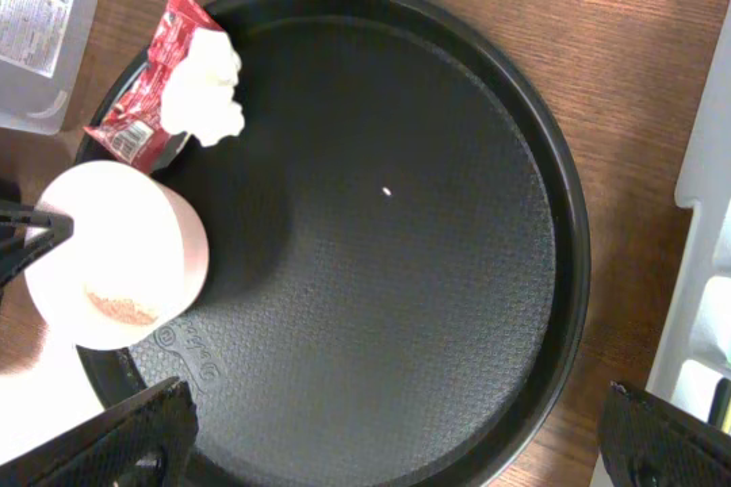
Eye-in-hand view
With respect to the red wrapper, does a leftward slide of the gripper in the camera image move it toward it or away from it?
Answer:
toward it
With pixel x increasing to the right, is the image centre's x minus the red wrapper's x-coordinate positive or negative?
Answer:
positive
